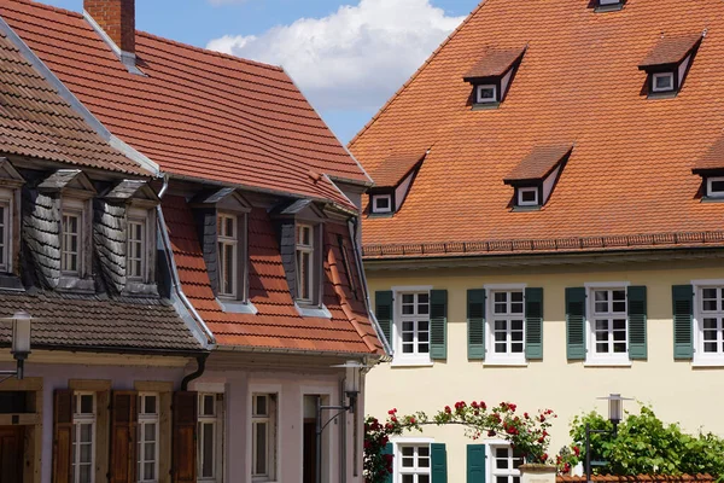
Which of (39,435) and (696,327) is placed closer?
(39,435)

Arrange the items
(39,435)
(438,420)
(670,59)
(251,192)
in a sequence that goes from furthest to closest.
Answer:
(670,59)
(438,420)
(251,192)
(39,435)

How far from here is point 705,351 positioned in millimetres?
39781

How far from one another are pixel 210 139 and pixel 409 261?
13.1m

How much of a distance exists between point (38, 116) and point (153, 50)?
581 centimetres

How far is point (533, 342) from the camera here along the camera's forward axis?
4162 centimetres

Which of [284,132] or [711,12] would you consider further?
[711,12]

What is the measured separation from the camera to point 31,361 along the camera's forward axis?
24.9 metres

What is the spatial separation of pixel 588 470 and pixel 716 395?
6314 mm

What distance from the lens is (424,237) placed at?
141 ft

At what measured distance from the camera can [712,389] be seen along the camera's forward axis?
39531 mm

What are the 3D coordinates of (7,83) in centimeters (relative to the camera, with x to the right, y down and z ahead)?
(-464, -206, 2658)

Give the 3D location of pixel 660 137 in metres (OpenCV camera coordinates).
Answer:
(6.27, -2.19, 42.59)

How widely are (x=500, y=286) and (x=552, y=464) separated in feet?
18.4

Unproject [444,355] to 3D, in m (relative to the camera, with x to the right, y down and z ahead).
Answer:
(1.73, 2.39, 42.59)

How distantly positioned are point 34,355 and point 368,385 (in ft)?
64.0

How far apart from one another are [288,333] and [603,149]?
15222 mm

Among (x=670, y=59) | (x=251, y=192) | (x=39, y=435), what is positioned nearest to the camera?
(x=39, y=435)

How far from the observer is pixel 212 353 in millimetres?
28203

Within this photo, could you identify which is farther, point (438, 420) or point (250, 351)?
point (438, 420)

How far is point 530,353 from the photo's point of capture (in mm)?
41656

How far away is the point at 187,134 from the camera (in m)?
30.1

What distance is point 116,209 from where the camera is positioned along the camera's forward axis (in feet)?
87.2
